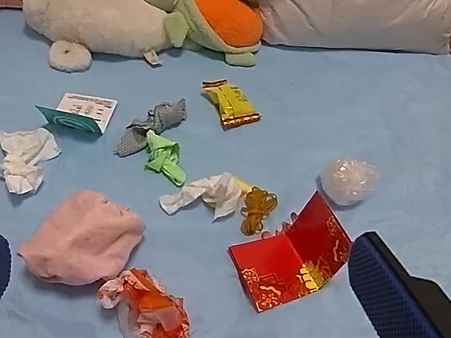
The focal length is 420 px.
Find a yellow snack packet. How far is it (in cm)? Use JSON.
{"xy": [231, 103], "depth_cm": 65.1}
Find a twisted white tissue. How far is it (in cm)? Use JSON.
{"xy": [204, 193], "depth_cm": 52.6}
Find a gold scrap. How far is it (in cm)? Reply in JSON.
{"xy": [257, 210], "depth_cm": 51.9}
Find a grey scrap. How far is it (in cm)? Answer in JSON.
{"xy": [152, 121], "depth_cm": 60.9}
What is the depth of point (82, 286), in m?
0.431
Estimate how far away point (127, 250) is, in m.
0.433
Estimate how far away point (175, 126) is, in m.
0.634
